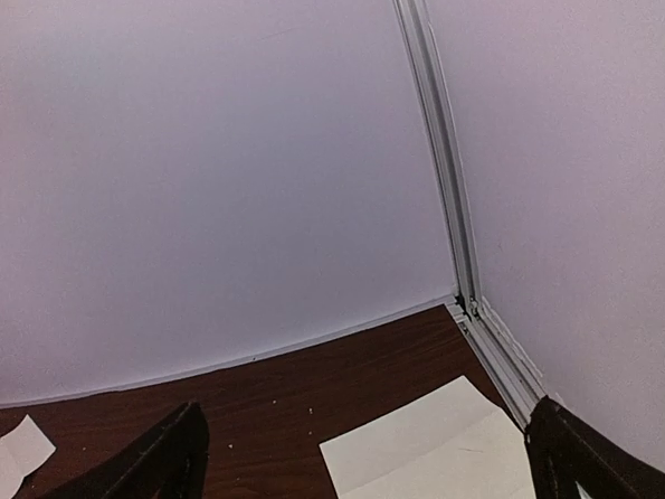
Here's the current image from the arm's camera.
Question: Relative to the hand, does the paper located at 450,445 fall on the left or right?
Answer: right

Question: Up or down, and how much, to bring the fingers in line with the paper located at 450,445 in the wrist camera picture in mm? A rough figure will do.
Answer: down: 252

